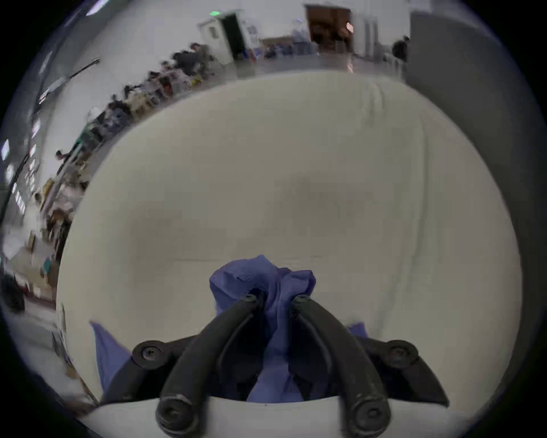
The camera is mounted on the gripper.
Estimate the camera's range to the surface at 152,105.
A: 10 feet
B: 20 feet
A
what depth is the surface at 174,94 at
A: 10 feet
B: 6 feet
A
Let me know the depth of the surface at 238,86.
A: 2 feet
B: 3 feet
A
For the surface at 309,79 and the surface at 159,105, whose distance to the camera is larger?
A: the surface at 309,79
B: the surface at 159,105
B
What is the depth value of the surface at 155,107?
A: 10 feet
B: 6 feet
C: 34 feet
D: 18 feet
A
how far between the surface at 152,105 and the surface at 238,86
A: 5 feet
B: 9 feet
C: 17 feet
C
